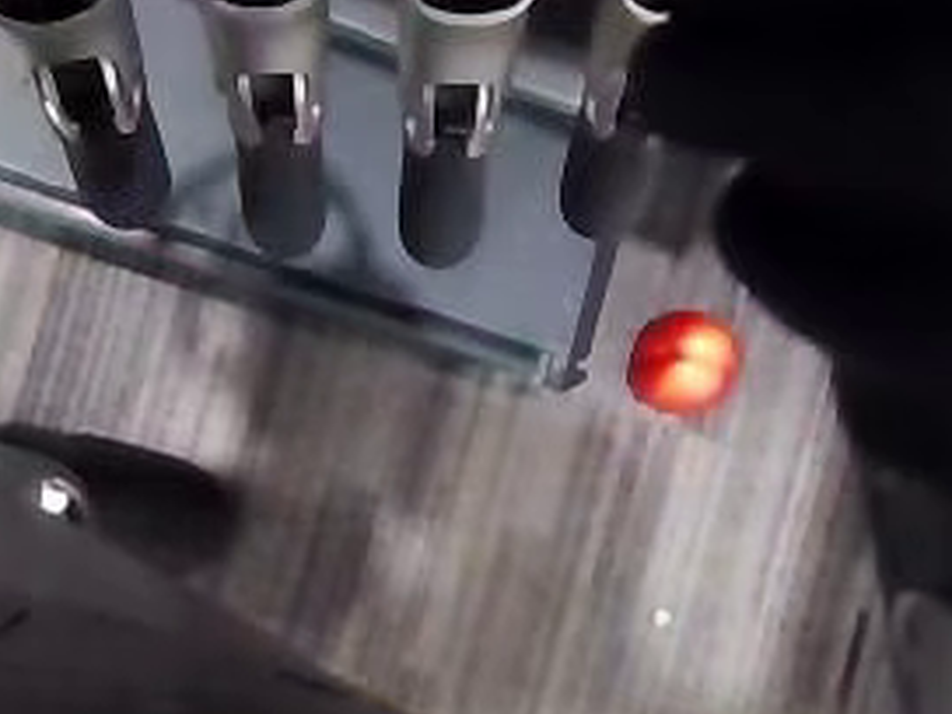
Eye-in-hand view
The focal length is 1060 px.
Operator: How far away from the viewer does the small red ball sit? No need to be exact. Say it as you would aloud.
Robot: Five hundred thirty-six millimetres
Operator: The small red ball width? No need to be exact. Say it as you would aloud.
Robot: Fifty-four millimetres
